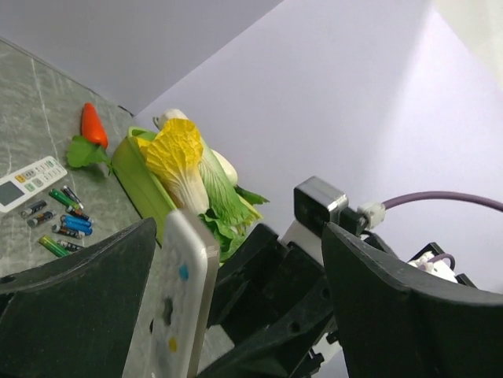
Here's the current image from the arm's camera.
[request] Give the vector from the gripper fingertips to the remote control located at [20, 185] in cm, in the camera frame with x right, y forward, z up.
[reply] (-27.1, 21.6, 2.4)
[request] Give the coordinates of the green battery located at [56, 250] relative to where the fingertips meet when the gripper is closed, in cm, camera axes x right, y forward, z up.
[reply] (-22.9, 22.0, -5.4)
